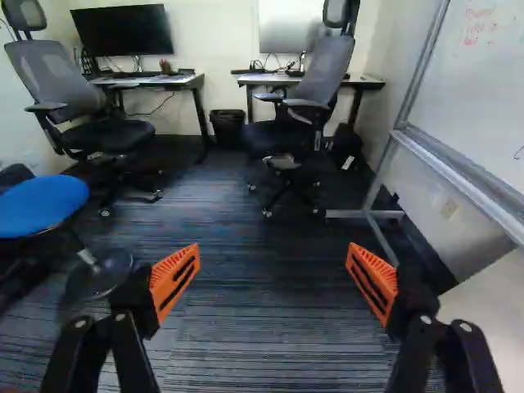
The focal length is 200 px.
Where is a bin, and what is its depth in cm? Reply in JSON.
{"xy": [228, 127], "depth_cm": 212.3}
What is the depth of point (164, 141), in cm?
244.2
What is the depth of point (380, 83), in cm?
160.8
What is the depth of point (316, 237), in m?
1.287
